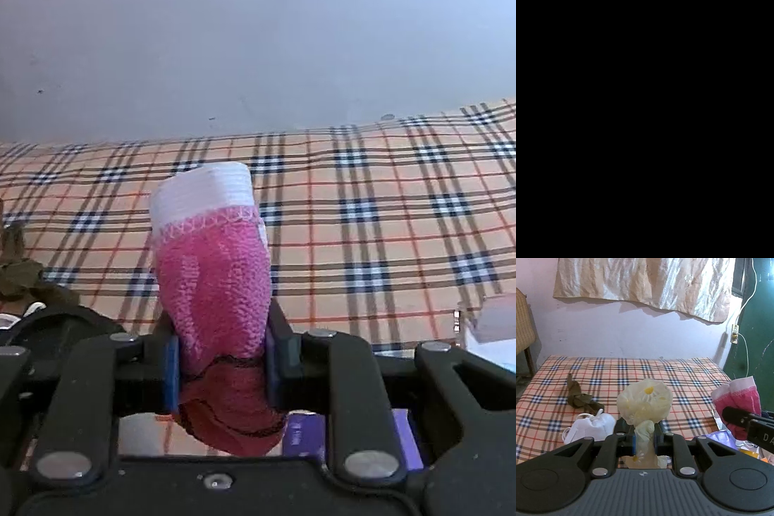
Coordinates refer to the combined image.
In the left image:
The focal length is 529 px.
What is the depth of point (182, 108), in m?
1.175
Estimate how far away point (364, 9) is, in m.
0.994
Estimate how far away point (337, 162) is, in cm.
60.5
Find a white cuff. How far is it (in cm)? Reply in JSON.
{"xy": [201, 192], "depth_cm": 12.5}
